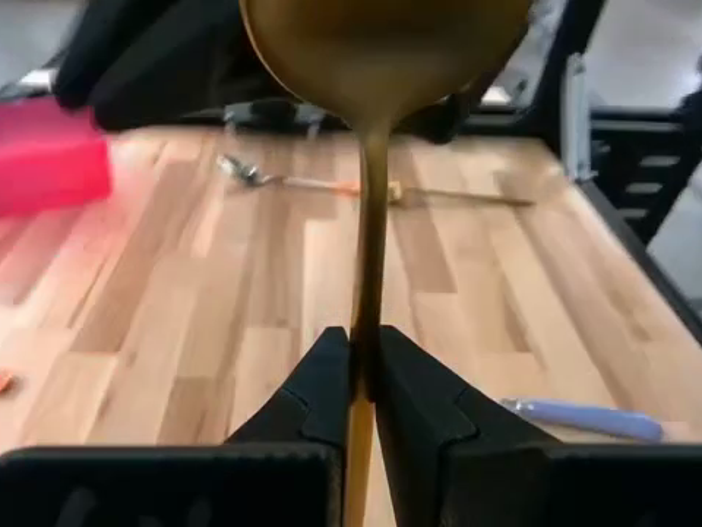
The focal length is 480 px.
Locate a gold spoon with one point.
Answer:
(370,220)

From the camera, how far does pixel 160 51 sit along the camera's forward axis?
0.366 ft

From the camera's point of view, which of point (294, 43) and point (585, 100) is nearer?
point (294, 43)

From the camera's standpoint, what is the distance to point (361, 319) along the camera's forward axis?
0.099 meters

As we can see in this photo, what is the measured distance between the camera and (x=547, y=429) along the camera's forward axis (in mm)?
318

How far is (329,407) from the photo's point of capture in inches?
2.62

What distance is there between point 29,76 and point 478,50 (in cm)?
81.7

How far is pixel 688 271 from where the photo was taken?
1920 millimetres

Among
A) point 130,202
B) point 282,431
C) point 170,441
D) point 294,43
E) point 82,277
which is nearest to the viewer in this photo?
point 282,431

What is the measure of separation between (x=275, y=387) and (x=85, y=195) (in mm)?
305

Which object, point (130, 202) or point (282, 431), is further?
point (130, 202)

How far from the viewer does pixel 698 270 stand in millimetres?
1932

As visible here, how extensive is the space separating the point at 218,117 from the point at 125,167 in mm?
149

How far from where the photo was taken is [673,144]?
26.32 inches

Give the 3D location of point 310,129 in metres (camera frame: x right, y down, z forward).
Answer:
(-0.054, -0.176, 0.622)

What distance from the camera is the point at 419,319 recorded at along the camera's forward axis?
385 millimetres

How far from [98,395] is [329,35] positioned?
11.91 inches

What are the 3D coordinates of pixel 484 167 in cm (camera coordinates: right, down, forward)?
(16.2, -11.7, 59.1)
